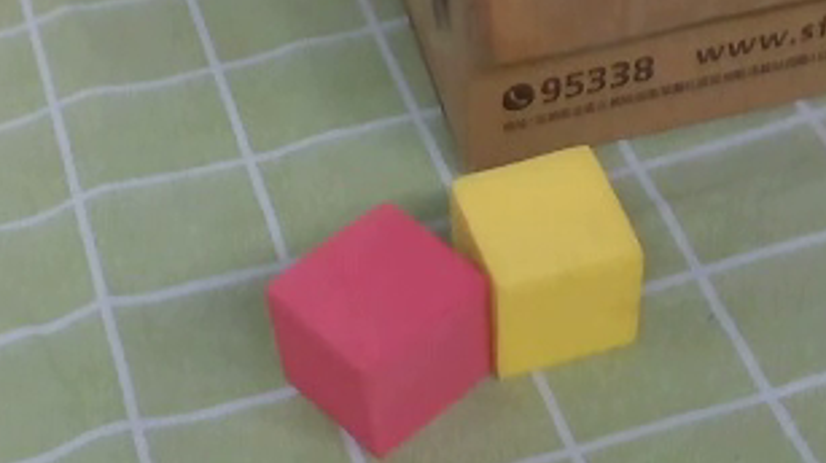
Looking through the camera, how would the yellow cube seen at (x=550, y=251) have to move, left/right, up/down and forward/back, to end up at the red cube seen at (x=383, y=321)?
A. left: 0.040 meters, then down: 0.017 meters, then back: 0.008 meters B. right: 0.040 meters, then down: 0.017 meters, then back: 0.008 meters
A
Robot gripper fingers open to 0.07 meters: is the yellow cube seen at (x=550, y=251) too wide to fit between them?
A. Yes B. No
B
